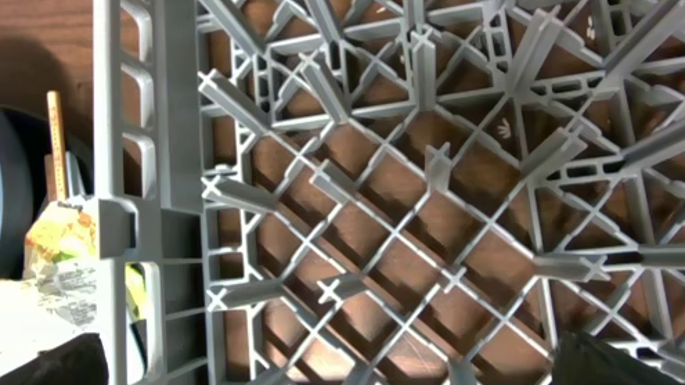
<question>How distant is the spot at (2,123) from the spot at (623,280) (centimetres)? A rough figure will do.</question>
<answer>39 cm</answer>
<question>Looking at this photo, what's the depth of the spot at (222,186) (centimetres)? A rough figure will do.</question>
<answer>22 cm</answer>
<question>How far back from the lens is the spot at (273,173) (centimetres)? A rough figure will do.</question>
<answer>30 cm</answer>
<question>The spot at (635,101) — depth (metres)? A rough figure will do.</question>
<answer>0.26 m</answer>
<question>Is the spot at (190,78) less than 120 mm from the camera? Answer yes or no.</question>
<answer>no</answer>
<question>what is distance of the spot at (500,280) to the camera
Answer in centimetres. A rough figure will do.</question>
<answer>27 cm</answer>
